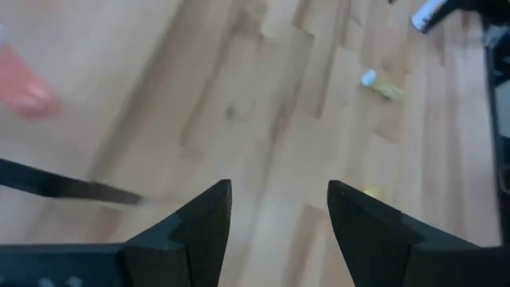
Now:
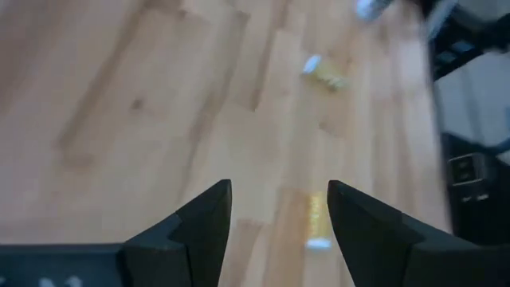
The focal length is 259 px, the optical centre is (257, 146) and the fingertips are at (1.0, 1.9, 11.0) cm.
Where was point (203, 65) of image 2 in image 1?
[277, 80]
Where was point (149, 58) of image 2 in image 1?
[237, 75]
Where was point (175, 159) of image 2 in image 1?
[258, 157]
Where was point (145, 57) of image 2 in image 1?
[234, 75]
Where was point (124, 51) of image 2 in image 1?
[219, 70]
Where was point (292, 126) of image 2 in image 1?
[350, 131]
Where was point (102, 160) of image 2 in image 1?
[207, 154]
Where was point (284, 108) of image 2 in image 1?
[344, 114]
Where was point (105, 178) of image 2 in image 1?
[210, 167]
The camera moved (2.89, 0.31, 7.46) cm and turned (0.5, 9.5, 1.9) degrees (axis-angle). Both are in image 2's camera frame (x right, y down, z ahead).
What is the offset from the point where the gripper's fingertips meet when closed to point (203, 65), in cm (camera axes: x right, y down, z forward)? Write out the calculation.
In image 1: (277, 80)
Lens distortion: small
Without the rotation = (277, 80) rotated by (-0.5, -9.5, -1.9) degrees = (232, 82)
Shift in x = 232 − 203 = 29 px
Pixels from centre = 232 − 257 = -25 px
Depth = (focal length × move right − pixels from centre × move ahead) / shift = (259 × 2.89 − (-25) × 7.46) / 29 = (748.51 − (-186.5)) / 29 = 935.01 / 29 = 32.2 cm
Right of the camera = (x − centre x) × depth / focal length = (203 − 257) × 32.2 / 259 = -6.7 cm
Down from the camera = (y − centre y) × depth / focal length = (65 − 146) × 32.2 / 259 = -10.1 cm
From the fingertips = (right, down, depth) − fingertips = (-6.7, -10.1, 32.2) − (1.0, 1.9, 11.0) = (-7.7, -12.0, 21.2) cm
Would the fingertips close on that exact spot? no
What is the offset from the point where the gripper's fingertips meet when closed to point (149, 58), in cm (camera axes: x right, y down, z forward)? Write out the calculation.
In image 1: (237, 75)
Lens distortion: small
Without the rotation = (237, 75) rotated by (-0.5, -9.5, -1.9) degrees = (191, 77)
Shift in x = 191 − 149 = 42 px
Pixels from centre = 191 − 257 = -66 px
Depth = (focal length × move right − pixels from centre × move ahead) / shift = (259 × 2.89 − (-66) × 7.46) / 42 = (748.51 − (-492.36)) / 42 = 1240.87 / 42 = 29.5 cm
Right of the camera = (x − centre x) × depth / focal length = (149 − 257) × 29.5 / 259 = -12.3 cm
Down from the camera = (y − centre y) × depth / focal length = (58 − 146) × 29.5 / 259 = -10.0 cm
From the fingertips = (right, down, depth) − fingertips = (-12.3, -10.0, 29.5) − (1.0, 1.9, 11.0) = (-13.3, -11.9, 18.5) cm
Would the fingertips close on that exact spot? no
